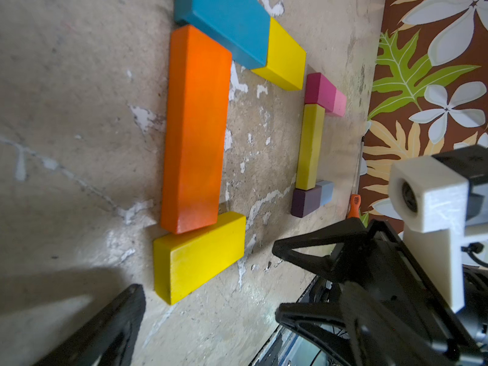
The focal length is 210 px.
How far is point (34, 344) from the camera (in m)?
0.074
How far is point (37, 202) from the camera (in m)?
0.069
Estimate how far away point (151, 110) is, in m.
0.095
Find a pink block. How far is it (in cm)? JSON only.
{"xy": [320, 89], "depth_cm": 21.8}
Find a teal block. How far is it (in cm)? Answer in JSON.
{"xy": [235, 22], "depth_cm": 10.8}
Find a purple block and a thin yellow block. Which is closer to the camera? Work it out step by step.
Purple block: pixel (306, 199), depth ≈ 23.7 cm
Thin yellow block: pixel (192, 256), depth ≈ 10.9 cm
Comparison: 10.9 < 23.7
Answer: thin yellow block
